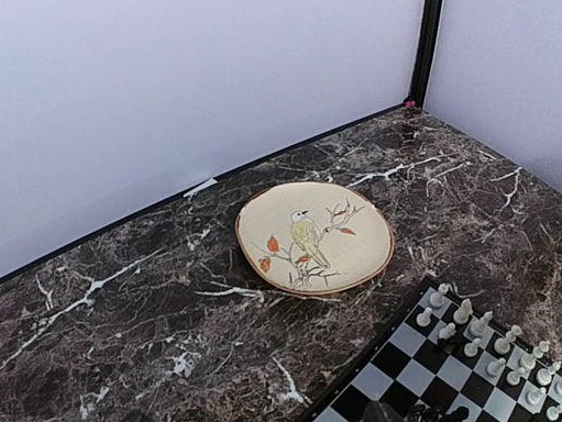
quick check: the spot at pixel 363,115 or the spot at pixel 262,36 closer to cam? the spot at pixel 262,36
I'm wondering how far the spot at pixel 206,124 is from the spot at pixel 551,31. 26.7 in
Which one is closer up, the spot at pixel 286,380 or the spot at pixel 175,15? the spot at pixel 286,380
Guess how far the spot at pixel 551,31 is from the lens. 21.6 in
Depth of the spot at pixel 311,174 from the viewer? 24.0 in
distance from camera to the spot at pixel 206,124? 21.9 in
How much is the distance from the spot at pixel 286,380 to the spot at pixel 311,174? 13.6 in
